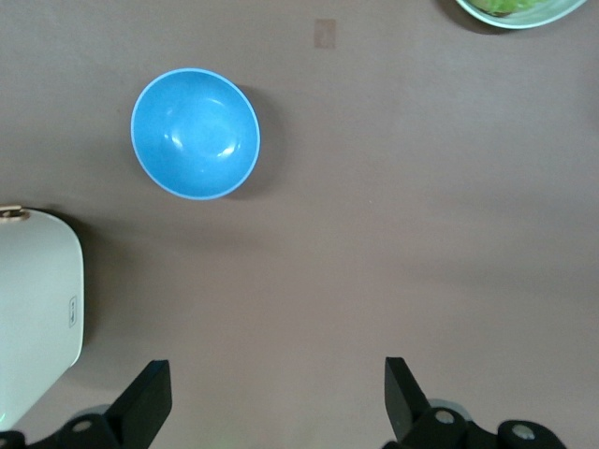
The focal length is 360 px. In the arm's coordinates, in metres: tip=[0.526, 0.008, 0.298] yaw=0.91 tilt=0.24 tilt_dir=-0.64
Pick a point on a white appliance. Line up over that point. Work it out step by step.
White appliance: at (34, 309)
Spot straight below the gripper: (292, 200)
Gap right in the image ≈ -0.274 m
Gap up in the image ≈ -0.085 m
Image right, in the arm's axes = (cos(yaw), sin(yaw)) = (cos(0.91), sin(0.91)) = (0.614, 0.790)
Image up, in the arm's axes = (-sin(yaw), cos(yaw)) = (-0.790, 0.614)
Move = gap right * image right + gap up * image up = -0.274 * (0.614, 0.790) + (-0.085) * (-0.790, 0.614) = (-0.101, -0.269) m
Goal = tip + move = (0.526, 0.008) + (-0.101, -0.269) = (0.425, -0.261) m
Distance to move = sqrt((-0.101)^2 + (-0.269)^2) = 0.287 m
Already lined up (within 0.02 m)? 0.287 >= 0.02, so no
